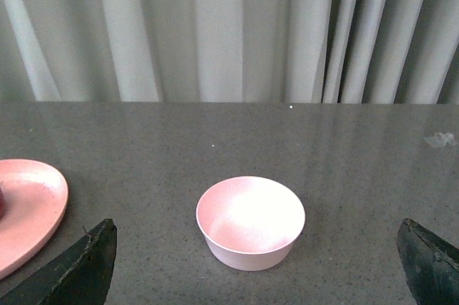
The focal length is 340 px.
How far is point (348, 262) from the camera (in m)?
0.374
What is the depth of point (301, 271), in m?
0.365
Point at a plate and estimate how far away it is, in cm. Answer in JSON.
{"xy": [27, 209], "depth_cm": 43.7}
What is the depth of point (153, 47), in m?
0.664
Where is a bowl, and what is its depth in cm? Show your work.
Location: (250, 223)
Edges: (207, 242), (299, 198)
Apparent size = sqrt((299 - 207)^2 + (242 - 198)^2) = 102 px
Real size: about 11.9 cm
Distance = focal length * real size / apparent size = 340 * 11.9 / 102 = 39.7 cm
